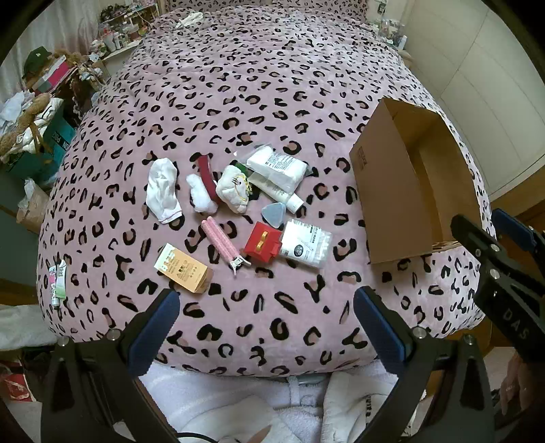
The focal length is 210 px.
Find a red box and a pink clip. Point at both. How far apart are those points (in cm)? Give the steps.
Red box: pixel (262, 242), depth ≈ 31.8 cm
Pink clip: pixel (221, 244), depth ≈ 33.8 cm
Offset in the image plane ≈ 6.7 cm
Depth offset = 33.8 − 31.8 = 2.0 cm
Straight-line distance = √(offset in the image plane² + depth offset²) = √(6.7² + 2.0²) = 7.0 cm
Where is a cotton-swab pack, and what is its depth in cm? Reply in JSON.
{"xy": [306, 244], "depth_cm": 32.7}
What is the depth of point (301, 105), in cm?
45.2
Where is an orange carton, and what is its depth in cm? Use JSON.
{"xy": [184, 269], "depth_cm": 29.7}
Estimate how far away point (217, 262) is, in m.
0.34
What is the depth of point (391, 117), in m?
0.24
